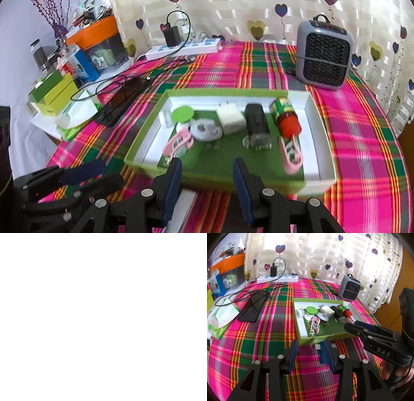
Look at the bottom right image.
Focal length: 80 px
the black phone at (251, 309) range from camera: 8 in
the surface at (277, 346) z distance from camera: 6 in
depth to the surface at (286, 353): 3 in
distance from the surface at (286, 353) to the black phone at (251, 309): 8 in
more remote of the surface at (323, 295) and the surface at (328, 321): the surface at (323, 295)
the surface at (336, 333) range from camera: 9 in
distance from the surface at (323, 295) to the surface at (276, 290): 9 in
